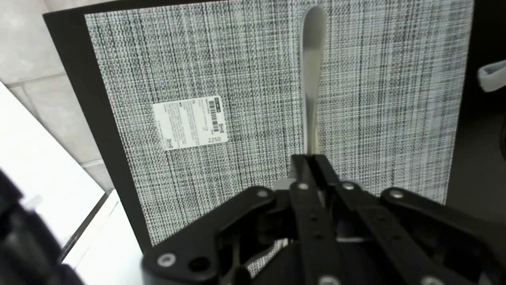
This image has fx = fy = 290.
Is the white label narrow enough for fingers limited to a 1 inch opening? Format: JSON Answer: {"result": false}
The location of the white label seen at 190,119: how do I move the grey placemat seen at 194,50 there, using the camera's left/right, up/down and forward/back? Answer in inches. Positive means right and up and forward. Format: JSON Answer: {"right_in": -0.3, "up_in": -2.2, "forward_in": 0.8}
